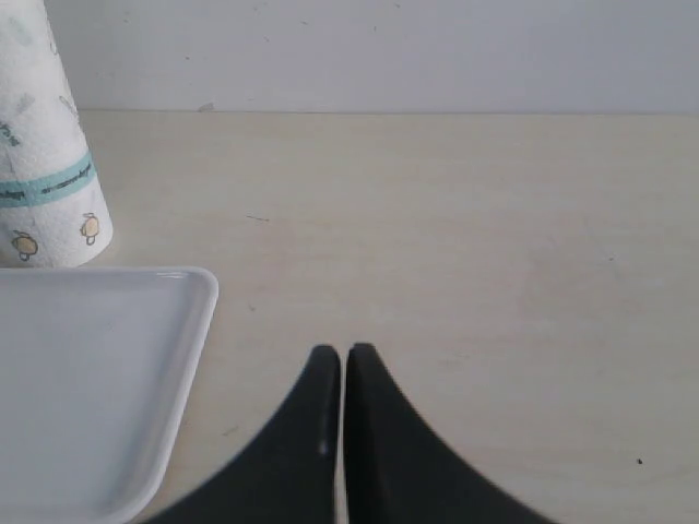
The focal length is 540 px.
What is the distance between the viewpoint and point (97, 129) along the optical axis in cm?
63.7

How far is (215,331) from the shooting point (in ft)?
1.205

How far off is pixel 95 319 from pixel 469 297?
26.3cm

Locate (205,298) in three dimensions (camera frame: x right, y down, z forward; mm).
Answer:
(-100, 41, 381)

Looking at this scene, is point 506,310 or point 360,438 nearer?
point 360,438

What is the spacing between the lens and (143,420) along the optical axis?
0.310 m

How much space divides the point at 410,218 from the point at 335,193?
0.262ft

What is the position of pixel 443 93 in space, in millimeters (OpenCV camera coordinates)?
(113, -172, 634)

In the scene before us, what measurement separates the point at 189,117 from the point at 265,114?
93 mm

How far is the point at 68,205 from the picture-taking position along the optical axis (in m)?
0.400

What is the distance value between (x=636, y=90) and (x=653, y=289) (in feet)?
1.056

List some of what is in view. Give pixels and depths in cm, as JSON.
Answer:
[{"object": "roll", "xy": [49, 164], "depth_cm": 38.0}]

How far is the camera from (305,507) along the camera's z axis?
6.1 centimetres

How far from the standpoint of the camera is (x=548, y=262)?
419 mm

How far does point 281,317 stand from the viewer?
0.377 meters

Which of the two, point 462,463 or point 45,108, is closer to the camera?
point 462,463

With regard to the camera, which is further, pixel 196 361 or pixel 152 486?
pixel 196 361

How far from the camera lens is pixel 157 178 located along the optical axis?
21.25 inches
